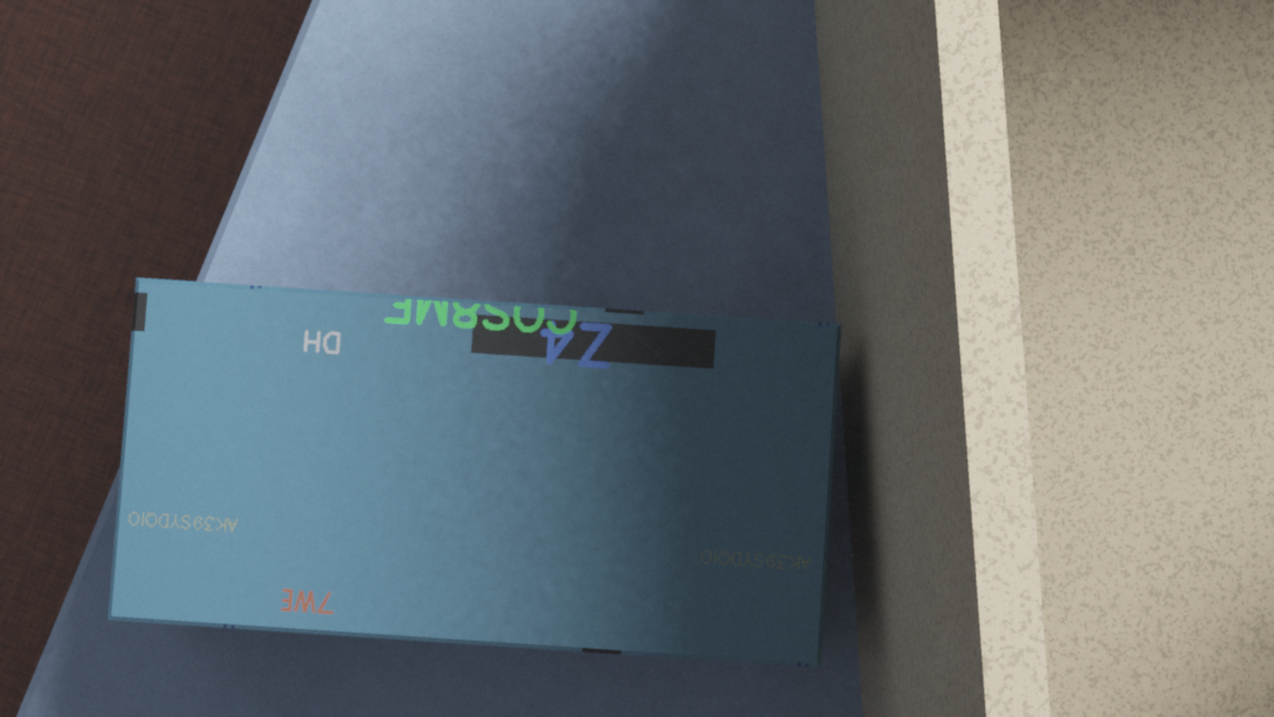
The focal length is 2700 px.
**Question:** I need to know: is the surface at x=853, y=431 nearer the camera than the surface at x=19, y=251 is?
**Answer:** yes

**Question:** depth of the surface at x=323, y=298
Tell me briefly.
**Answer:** Estimated at 505 mm.

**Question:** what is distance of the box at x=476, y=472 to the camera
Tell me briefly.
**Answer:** 502 mm.

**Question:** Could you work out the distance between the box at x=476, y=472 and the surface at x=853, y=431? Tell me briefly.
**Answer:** Looks like 89 mm.

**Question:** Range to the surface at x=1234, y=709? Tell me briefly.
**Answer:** Close to 570 mm.

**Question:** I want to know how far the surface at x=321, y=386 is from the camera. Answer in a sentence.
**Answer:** That's 504 mm.

